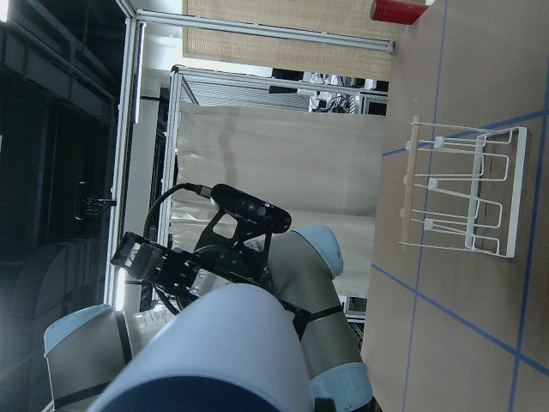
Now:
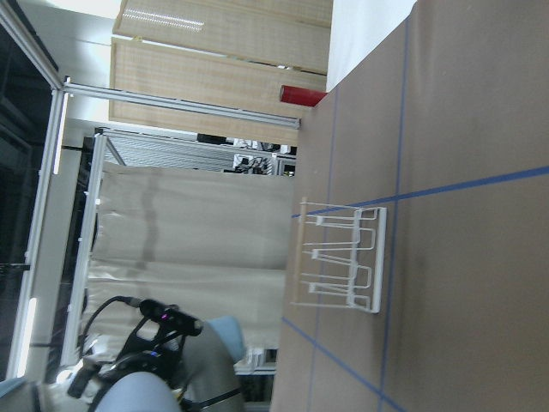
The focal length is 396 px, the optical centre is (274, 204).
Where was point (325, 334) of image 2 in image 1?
[429, 282]
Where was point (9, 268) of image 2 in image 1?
[97, 204]
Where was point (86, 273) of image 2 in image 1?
[169, 213]
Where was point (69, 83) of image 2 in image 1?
[141, 11]
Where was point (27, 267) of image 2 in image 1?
[113, 202]
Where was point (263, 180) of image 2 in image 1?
[346, 119]
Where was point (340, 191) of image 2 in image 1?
[453, 115]
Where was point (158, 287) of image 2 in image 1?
hidden
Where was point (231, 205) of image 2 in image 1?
[311, 146]
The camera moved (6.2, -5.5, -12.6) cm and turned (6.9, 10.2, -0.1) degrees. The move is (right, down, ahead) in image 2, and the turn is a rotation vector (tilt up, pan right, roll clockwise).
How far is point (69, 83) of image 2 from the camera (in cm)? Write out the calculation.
In image 1: (141, 11)
Lens distortion: small
Without the rotation = (141, 11) rotated by (-6.9, -10.2, 0.1) degrees = (66, 54)
Parallax in y = 54 - 83 = -29 px
Pixels from centre = 54 - 204 = -150 px
Depth = (focal length * move down - pixels from centre * move ahead) / parallax = (396 * (-5.5) - (-150) * (-12.6)) / (-29) = (-2178 - 1890) / (-29) = -4068 / (-29) = 140.3 cm
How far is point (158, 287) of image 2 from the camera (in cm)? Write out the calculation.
In image 1: hidden, so can't triangulate
Depth by eye ≈ 197.5 cm
